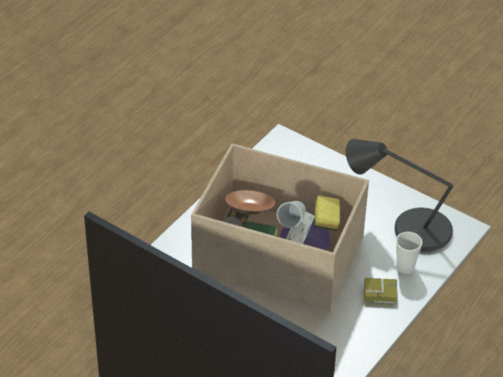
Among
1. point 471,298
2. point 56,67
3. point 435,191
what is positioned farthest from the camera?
point 56,67

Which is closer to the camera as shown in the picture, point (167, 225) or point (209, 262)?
point (209, 262)

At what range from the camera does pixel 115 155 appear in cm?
561.9

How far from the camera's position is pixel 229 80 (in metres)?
5.946

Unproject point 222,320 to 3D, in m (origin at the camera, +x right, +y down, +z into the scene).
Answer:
(-0.073, 0.328, 3.617)

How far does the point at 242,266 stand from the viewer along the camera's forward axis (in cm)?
391.4

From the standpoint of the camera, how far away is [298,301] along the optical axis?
3.929 meters

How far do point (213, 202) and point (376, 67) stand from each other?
7.142 feet

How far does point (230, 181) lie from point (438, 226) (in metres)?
0.601

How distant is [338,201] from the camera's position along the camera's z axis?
399.4 centimetres

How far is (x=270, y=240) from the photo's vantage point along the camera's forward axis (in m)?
3.803

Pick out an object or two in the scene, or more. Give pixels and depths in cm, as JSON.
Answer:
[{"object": "box", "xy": [380, 290], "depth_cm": 393.1}, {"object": "bowl", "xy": [249, 202], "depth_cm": 403.8}]

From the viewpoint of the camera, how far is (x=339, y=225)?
4103 millimetres

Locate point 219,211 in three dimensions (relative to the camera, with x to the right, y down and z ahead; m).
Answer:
(-0.089, 0.065, 4.088)

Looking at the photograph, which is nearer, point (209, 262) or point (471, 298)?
point (209, 262)

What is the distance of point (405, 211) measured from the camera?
13.629 feet

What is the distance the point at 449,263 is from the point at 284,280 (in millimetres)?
483

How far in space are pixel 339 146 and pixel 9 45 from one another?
1.473 meters
